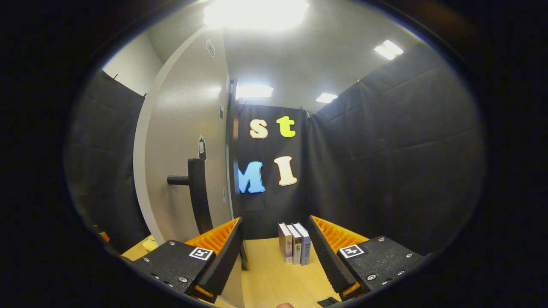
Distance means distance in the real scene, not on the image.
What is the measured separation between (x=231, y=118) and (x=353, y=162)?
2.528 ft

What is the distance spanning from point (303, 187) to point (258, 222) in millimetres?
488

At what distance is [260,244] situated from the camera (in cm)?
67.5

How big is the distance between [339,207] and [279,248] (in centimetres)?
51.1

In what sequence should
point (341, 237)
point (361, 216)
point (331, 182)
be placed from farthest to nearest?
point (331, 182) → point (361, 216) → point (341, 237)

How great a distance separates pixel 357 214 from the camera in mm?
676

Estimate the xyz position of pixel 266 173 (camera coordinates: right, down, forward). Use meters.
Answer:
(-0.067, 0.149, 1.090)

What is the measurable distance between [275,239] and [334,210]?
1.572 ft

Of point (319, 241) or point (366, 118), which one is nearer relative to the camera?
point (319, 241)

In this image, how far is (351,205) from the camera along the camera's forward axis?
743mm

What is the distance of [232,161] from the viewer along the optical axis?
40.6 centimetres

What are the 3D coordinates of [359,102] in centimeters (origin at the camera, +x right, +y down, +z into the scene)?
(56.5, -41.1, 71.9)

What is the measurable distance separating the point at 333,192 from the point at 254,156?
2.284 feet

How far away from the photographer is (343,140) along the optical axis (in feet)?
2.91

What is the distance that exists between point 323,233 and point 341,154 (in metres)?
0.92

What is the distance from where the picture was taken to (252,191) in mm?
1020

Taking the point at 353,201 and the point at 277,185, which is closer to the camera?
the point at 353,201

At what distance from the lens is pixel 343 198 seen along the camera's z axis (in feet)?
2.67

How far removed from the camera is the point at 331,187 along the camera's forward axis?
3.067 feet

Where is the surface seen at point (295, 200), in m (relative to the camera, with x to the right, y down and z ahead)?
(0.166, 0.406, 1.059)

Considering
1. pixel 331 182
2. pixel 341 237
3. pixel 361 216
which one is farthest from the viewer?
pixel 331 182

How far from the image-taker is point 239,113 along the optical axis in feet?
3.85

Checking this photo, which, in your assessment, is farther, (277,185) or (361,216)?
(277,185)
